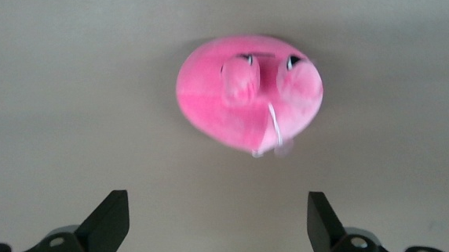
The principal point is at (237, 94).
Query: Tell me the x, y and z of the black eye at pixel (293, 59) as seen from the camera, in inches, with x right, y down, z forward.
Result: [2.2, -1.4, 11.8]
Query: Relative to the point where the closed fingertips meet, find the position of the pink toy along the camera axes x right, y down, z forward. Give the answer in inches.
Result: [0.9, -2.6, 4.8]
